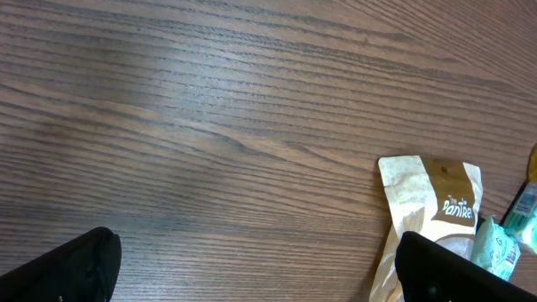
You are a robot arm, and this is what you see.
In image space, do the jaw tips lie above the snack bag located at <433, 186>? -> No.
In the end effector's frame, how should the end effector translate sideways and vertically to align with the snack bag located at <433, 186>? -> Go 163 millimeters right and 77 millimeters down.
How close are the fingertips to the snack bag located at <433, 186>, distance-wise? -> My estimate: 231 millimeters.
